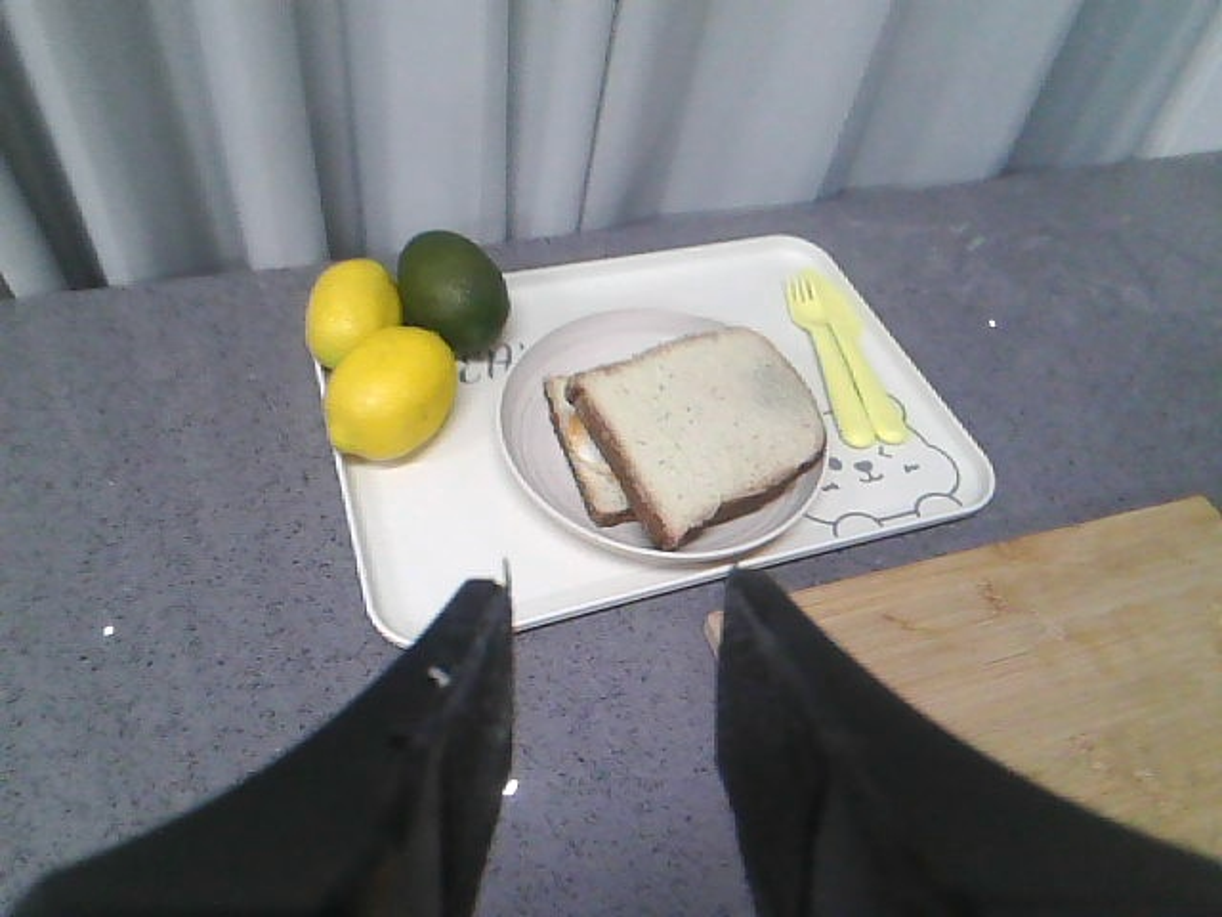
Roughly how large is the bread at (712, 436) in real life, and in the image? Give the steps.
Real size ≈ 10.4 cm
Opposite edges: (661, 347), (753, 508)
Size in the image = √((753 − 661)² + (508 − 347)²) = 185 px
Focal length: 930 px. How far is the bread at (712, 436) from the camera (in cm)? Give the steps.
Depth = focal length × real size ÷ size in the image = 930 × 10.4 ÷ 185 = 52.3 cm
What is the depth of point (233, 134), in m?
0.58
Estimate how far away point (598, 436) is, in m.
0.50
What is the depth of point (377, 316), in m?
0.54
